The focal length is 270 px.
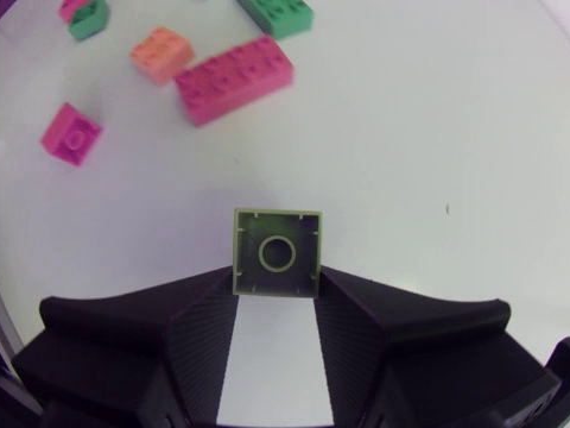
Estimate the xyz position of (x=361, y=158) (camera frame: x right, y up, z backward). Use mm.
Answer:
(44, 31, -148)

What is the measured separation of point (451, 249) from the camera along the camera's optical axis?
14.4 centimetres

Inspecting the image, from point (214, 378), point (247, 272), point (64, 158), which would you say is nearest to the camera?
point (214, 378)

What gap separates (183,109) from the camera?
14.8 centimetres

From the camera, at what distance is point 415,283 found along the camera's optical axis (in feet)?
0.463

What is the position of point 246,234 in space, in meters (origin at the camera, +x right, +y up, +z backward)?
(-0.015, -0.008, -0.102)

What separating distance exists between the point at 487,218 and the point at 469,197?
0.022 m

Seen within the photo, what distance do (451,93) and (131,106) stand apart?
8.86 inches

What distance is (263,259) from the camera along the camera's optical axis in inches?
3.87

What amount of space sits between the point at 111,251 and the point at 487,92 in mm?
297

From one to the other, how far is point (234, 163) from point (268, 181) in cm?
2.2

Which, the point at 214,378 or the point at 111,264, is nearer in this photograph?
the point at 214,378

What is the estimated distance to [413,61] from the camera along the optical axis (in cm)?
15.8

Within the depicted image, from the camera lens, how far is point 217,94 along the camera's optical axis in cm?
12.9

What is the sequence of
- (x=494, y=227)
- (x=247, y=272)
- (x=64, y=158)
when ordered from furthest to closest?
(x=494, y=227), (x=64, y=158), (x=247, y=272)

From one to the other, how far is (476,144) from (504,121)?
0.049 metres

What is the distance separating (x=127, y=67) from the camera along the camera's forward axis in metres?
0.150

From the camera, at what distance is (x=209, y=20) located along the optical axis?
156 mm

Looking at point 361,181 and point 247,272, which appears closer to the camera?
point 247,272

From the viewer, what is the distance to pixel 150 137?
0.477 ft

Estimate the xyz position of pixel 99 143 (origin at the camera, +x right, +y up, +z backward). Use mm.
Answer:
(-123, 45, -144)

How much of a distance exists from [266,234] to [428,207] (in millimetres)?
103

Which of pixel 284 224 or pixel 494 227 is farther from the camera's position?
pixel 494 227
